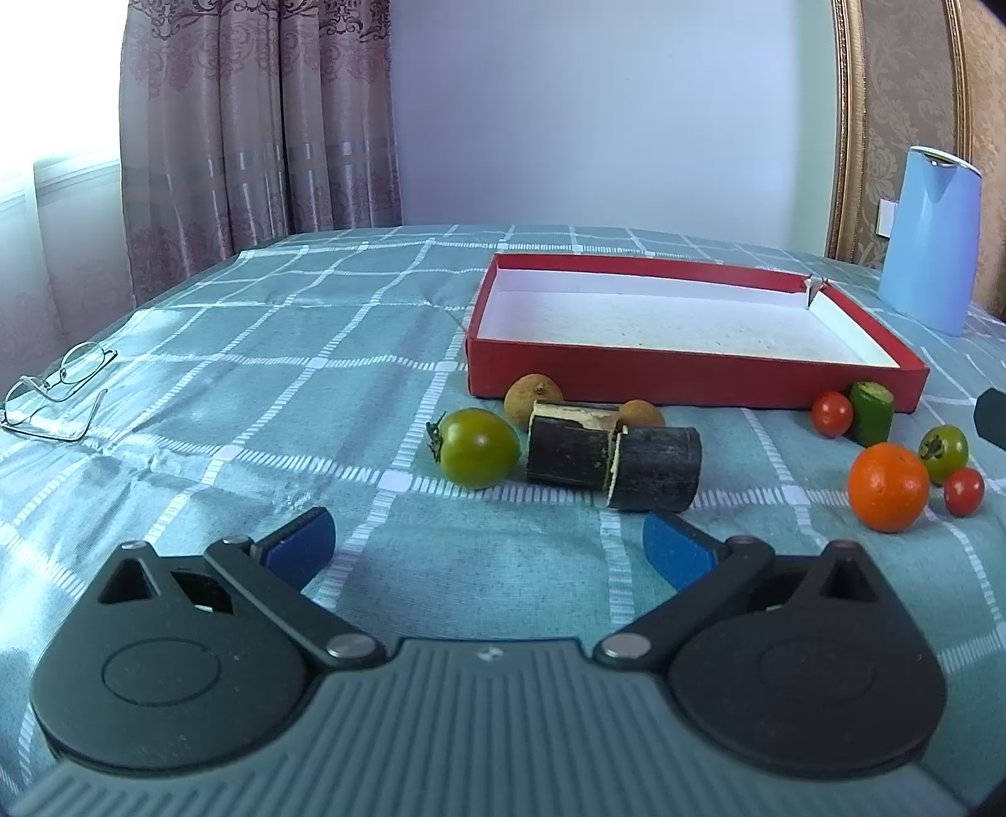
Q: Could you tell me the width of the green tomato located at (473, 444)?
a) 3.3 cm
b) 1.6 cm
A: a
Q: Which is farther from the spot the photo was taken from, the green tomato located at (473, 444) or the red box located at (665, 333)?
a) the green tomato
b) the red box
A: b
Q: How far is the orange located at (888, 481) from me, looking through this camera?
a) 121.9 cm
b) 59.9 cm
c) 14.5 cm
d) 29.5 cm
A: c
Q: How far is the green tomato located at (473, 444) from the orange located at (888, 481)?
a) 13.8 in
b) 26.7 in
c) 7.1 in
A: c
